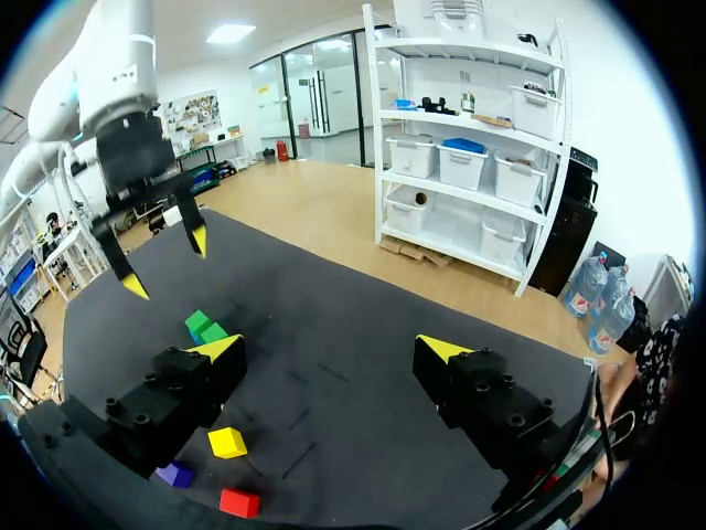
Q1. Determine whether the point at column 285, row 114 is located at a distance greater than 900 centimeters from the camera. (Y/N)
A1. N

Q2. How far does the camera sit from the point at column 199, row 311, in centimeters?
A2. 28.7 centimeters

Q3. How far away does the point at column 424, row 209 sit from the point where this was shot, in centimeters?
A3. 135.8 centimeters

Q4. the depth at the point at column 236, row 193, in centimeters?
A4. 285.8 centimeters

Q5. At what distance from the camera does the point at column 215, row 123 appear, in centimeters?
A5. 310.9 centimeters

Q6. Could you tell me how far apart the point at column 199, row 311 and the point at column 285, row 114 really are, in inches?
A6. 164.2 inches

